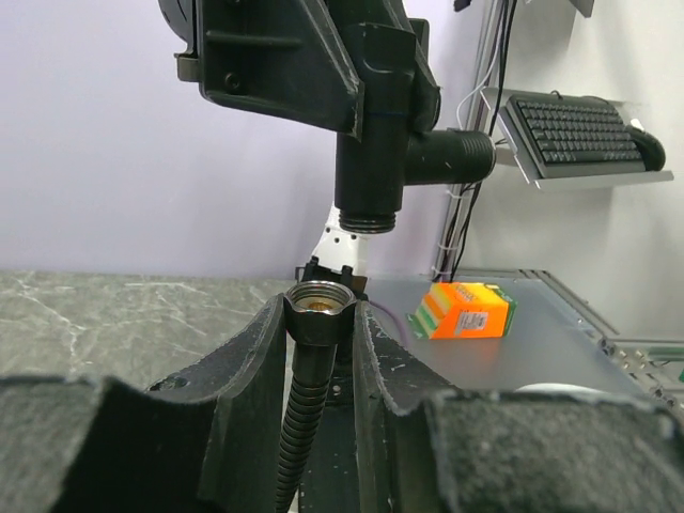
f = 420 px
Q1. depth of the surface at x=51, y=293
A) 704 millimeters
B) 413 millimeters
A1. A

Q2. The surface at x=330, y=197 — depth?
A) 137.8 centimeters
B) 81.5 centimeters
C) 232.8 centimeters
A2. B

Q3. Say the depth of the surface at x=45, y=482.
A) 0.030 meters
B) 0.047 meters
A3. A

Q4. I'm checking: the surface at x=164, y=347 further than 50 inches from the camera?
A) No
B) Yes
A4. A

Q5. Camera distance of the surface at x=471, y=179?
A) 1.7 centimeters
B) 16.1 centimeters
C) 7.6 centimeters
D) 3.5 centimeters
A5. B

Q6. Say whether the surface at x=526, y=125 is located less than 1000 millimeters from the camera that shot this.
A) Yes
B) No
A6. A

